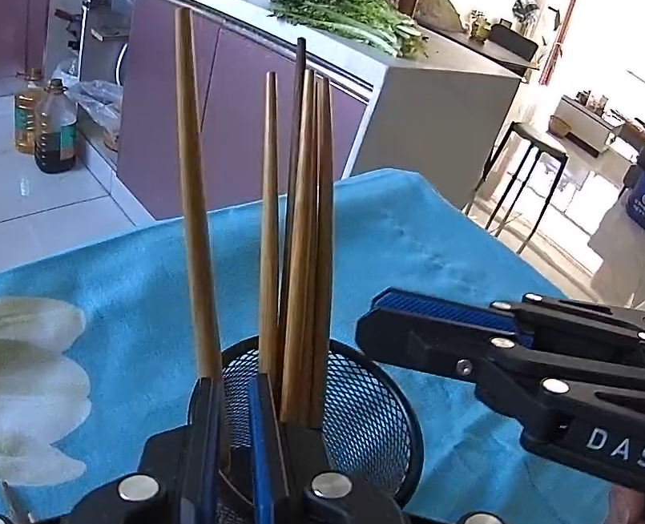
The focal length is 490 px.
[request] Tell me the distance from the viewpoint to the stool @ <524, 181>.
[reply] 304.2 centimetres
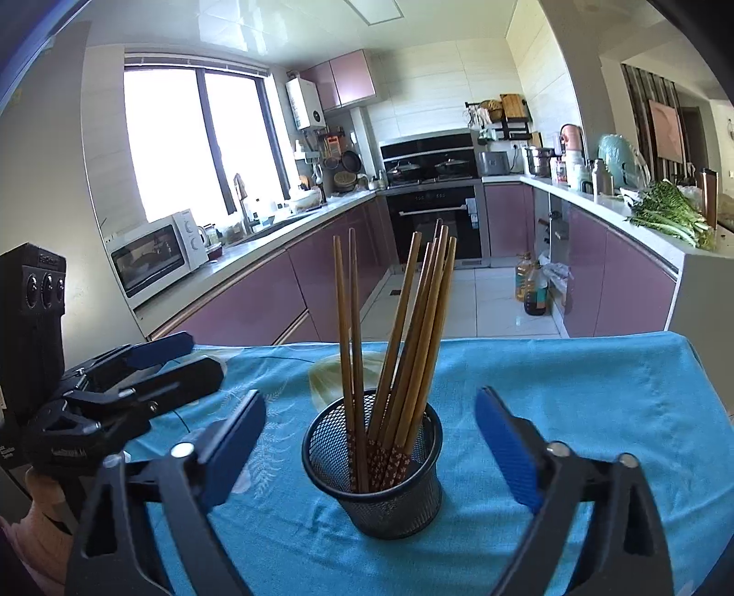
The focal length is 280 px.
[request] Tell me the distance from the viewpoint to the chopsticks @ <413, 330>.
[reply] 17.8 centimetres
